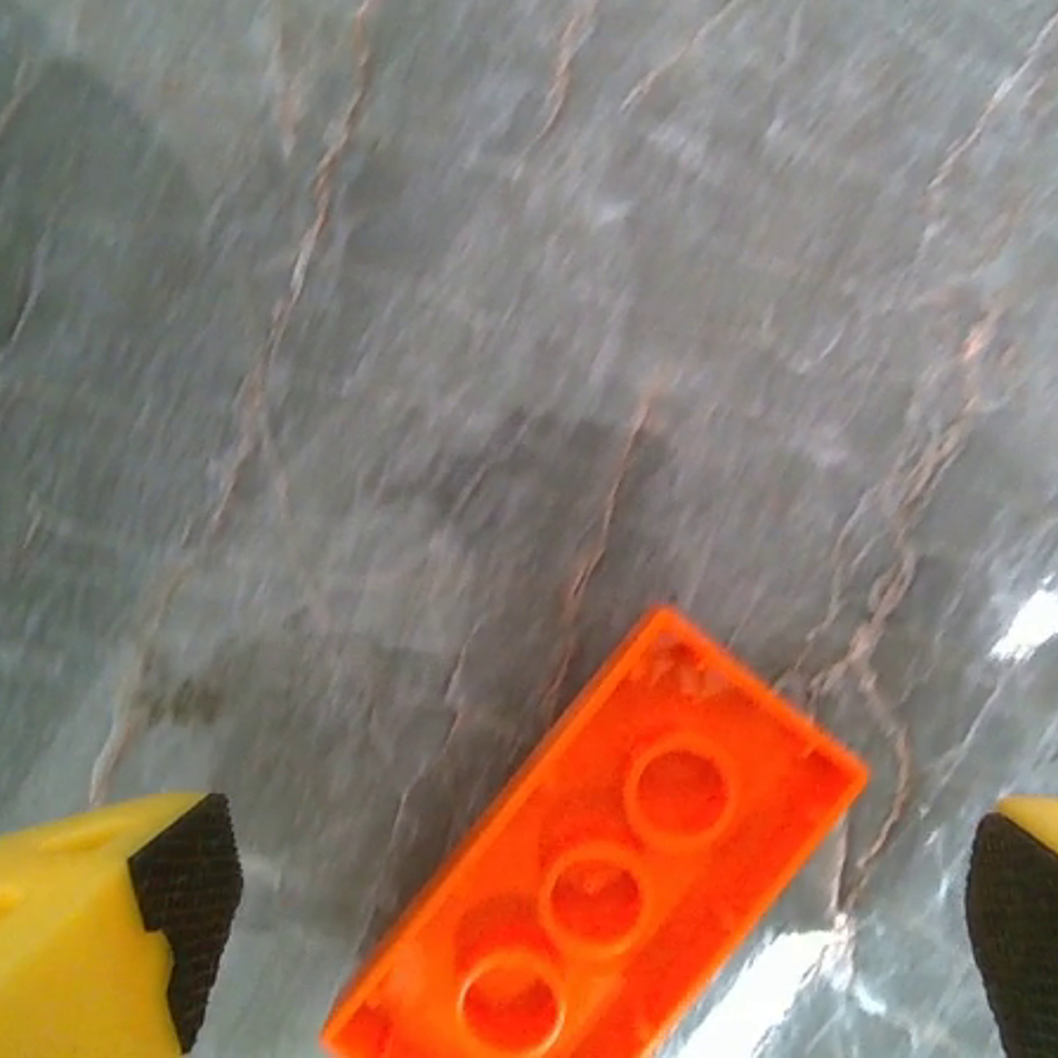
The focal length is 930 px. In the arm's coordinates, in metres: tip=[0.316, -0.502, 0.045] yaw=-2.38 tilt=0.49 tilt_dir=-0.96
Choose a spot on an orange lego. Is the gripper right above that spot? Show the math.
Orange lego: pixel (683, 792)
Where the gripper would land: (593, 793)
Gap right in the picture: about 0.011 m
Gap up in the picture: about 0.000 m
Picture right, in the arm's axes = (cos(yaw), sin(yaw)) = (cos(-2.38), sin(-2.38)) = (-0.724, -0.690)
Picture up, in the arm's axes = (-sin(yaw), cos(yaw)) = (0.690, -0.724)
Move = gap right * picture right + gap up * picture up = 0.011 * (-0.724, -0.690) + 0.000 * (0.690, -0.724) = (-0.008, -0.008) m
New position = tip + move = (0.316, -0.502) + (-0.008, -0.008) = (0.308, -0.510) m
Distance to move = sqrt((-0.008)^2 + (-0.008)^2) = 0.011 m
Lined up (within 0.02 m)? 0.011 < 0.02, so yes
